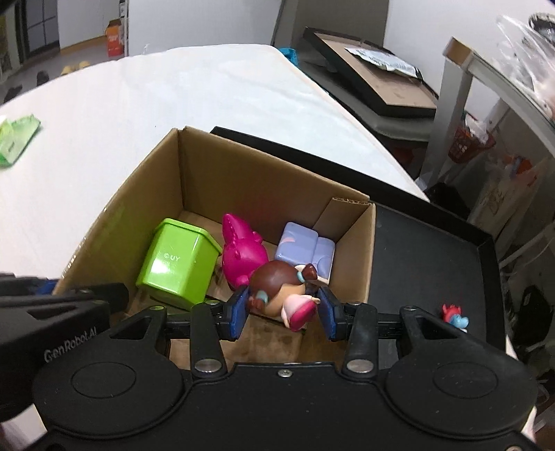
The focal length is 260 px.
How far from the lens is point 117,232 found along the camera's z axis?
5.11 inches

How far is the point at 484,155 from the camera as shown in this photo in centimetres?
54.6

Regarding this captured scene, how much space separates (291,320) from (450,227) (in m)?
0.287

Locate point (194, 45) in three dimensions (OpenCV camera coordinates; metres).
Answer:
(-0.513, -1.043, 1.133)

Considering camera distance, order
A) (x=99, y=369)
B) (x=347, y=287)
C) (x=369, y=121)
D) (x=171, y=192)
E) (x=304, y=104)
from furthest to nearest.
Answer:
(x=369, y=121) → (x=304, y=104) → (x=171, y=192) → (x=347, y=287) → (x=99, y=369)

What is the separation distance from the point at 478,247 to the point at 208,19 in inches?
61.94

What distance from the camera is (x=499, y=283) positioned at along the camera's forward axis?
0.246 meters

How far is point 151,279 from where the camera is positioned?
0.469 ft

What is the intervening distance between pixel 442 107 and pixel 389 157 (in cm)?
16.1

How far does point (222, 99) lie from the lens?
1.214 feet

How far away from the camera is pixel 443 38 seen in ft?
1.777

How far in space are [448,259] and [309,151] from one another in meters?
0.232

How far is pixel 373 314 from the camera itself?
0.084 metres

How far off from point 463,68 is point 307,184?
1.052 ft

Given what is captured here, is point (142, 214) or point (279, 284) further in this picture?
point (142, 214)

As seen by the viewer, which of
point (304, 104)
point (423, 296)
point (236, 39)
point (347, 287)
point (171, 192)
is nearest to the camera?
point (347, 287)

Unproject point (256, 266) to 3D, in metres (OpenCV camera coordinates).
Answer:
(-0.020, 0.026, 0.178)

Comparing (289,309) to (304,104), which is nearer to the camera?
(289,309)

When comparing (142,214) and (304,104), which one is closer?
(142,214)

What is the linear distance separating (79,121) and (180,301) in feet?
1.150

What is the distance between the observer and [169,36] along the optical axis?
3.335 ft

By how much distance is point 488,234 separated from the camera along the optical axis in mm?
286

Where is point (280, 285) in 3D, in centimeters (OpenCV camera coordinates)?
(-0.2, 2.7, 12.3)
